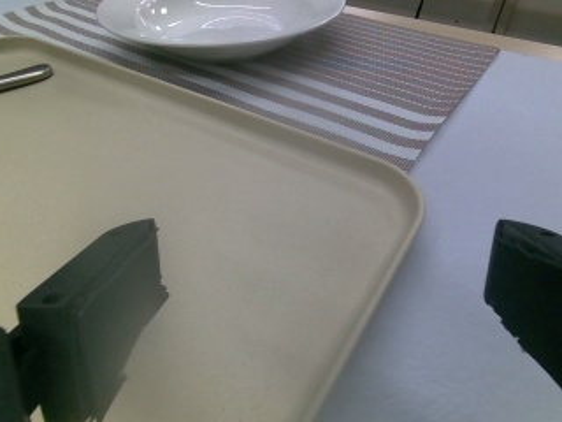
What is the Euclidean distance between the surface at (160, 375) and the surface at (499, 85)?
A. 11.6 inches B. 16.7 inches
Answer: A.
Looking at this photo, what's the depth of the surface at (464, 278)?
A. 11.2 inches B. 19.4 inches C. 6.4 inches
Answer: C.
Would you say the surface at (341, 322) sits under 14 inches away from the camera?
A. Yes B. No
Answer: A.
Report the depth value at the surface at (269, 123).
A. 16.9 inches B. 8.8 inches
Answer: B.
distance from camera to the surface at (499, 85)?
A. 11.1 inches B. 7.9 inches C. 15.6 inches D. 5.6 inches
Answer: A.
